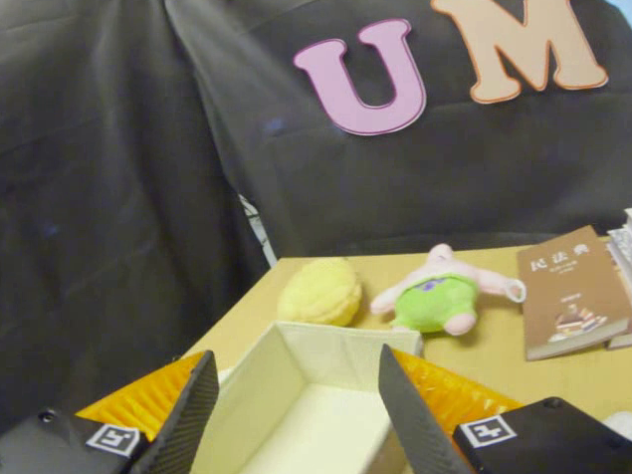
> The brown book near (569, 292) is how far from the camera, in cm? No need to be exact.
39 cm.
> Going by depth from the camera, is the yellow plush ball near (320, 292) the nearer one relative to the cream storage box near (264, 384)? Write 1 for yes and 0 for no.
0
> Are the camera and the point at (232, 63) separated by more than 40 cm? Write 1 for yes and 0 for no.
1
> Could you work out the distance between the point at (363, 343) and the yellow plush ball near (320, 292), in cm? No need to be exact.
24 cm.
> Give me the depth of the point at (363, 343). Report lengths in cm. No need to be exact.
36 cm.
